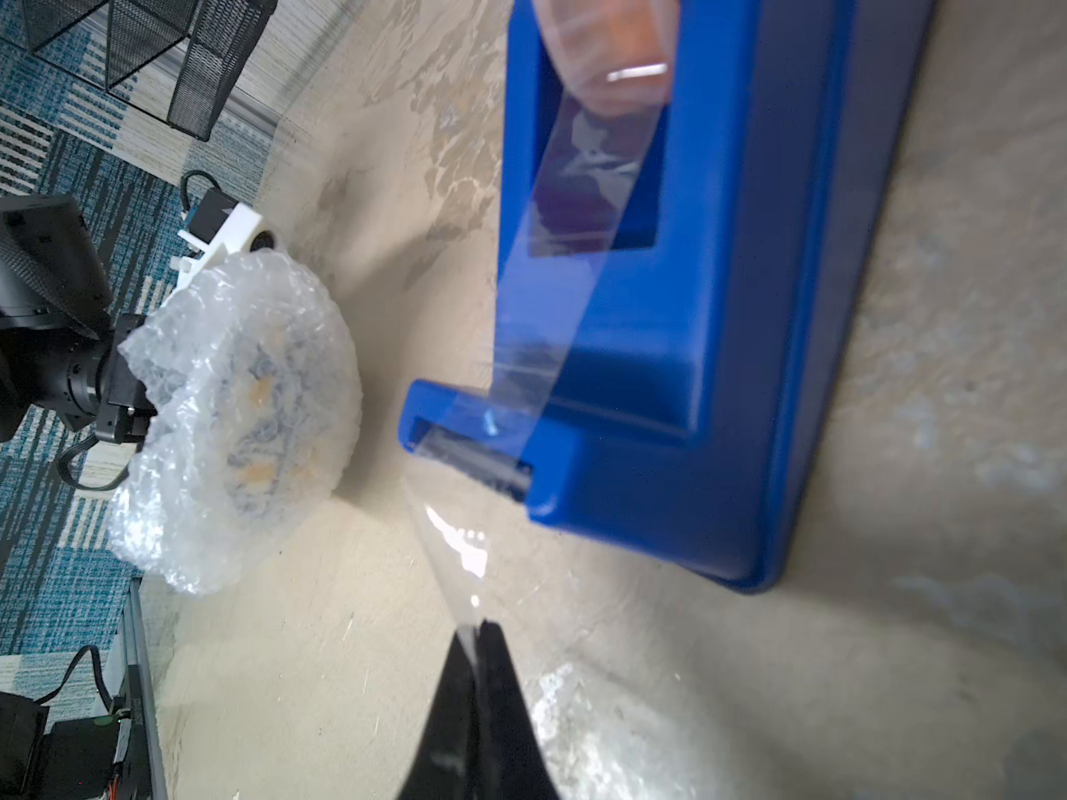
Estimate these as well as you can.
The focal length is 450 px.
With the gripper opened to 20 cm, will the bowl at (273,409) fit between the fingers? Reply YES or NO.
YES.
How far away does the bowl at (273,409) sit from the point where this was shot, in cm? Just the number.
18.1
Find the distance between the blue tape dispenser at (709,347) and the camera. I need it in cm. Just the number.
6.8
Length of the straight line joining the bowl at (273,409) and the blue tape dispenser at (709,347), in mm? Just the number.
163
